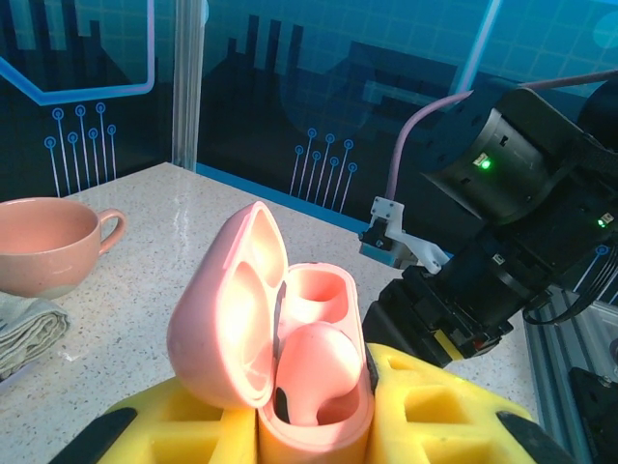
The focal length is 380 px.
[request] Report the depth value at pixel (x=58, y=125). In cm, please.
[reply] 54.8 cm.
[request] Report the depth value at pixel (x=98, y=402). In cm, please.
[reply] 31.6 cm.
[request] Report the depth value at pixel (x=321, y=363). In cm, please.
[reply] 7.1 cm.
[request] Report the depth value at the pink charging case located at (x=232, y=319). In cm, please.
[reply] 6.4 cm.
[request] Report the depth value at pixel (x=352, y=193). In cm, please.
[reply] 71.9 cm.
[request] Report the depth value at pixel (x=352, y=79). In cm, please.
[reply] 63.8 cm.
